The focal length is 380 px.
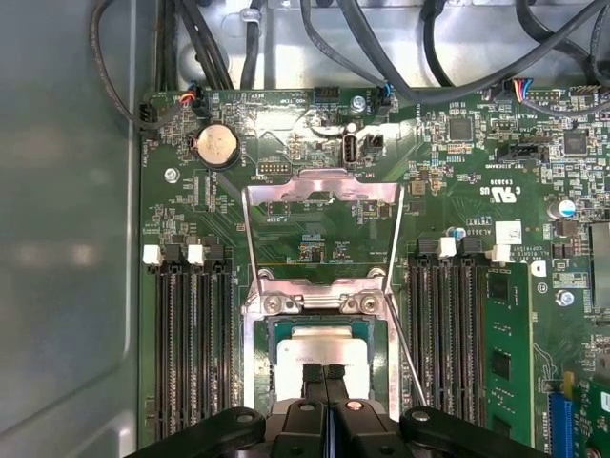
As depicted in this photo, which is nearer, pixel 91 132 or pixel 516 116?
pixel 91 132

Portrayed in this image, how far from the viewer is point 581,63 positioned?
0.629ft

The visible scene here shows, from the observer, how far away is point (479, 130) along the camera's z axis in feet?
0.626

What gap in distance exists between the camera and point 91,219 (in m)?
0.152

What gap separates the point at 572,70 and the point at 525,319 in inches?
5.64

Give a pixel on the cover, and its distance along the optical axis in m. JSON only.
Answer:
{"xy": [322, 190], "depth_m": 0.180}

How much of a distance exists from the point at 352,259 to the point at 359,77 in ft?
0.325

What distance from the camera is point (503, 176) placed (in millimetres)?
189

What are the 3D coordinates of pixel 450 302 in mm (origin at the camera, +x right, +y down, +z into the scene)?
(72, 34, 184)

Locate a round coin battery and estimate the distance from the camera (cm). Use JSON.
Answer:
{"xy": [214, 145], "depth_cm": 18.5}

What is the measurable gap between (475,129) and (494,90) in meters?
0.022

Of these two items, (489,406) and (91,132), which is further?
(489,406)

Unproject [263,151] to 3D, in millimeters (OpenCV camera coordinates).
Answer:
(-20, -41, 191)

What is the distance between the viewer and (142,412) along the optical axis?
0.183 m

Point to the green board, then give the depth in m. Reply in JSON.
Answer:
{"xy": [314, 239], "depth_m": 0.188}

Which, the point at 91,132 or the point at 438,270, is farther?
the point at 438,270

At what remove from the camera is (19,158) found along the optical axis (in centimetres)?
11.3

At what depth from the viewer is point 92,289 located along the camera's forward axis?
6.03 inches

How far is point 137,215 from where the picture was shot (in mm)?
189

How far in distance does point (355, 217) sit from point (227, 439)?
0.121m
